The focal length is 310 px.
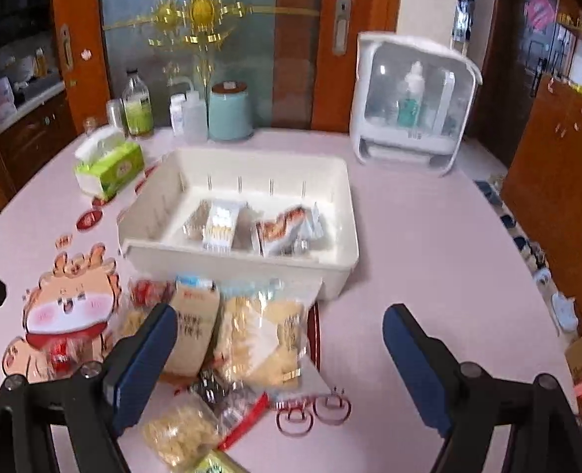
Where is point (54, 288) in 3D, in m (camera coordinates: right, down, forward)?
(-0.372, 0.087, 0.366)

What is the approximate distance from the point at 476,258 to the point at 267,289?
0.384 m

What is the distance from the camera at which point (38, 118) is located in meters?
1.147

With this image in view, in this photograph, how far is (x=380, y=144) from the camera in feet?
2.058

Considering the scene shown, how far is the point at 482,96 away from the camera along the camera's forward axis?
8.366 feet

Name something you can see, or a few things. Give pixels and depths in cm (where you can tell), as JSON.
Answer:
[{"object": "green tissue box", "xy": [111, 168], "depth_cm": 51.0}, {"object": "small red wrapped snack", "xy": [61, 356], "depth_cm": 26.5}, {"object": "white storage bin", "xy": [341, 250]}, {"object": "white cabinet-style container", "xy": [413, 106], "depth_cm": 58.1}]

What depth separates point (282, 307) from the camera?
339 mm

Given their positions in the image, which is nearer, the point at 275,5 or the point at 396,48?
the point at 396,48

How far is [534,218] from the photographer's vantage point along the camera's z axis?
158.8cm

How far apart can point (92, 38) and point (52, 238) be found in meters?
0.584

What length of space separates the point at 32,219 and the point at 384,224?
0.717 m

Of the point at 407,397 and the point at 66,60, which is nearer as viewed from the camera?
the point at 407,397

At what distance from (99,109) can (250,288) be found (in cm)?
78.0

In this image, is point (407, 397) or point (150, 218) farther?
point (150, 218)

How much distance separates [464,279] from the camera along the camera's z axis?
0.443m

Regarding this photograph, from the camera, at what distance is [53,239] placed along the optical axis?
43.9 centimetres

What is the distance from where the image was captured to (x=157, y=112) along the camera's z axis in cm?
77.7

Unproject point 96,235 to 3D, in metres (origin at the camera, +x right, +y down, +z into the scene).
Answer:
(-0.344, 0.001, 0.458)
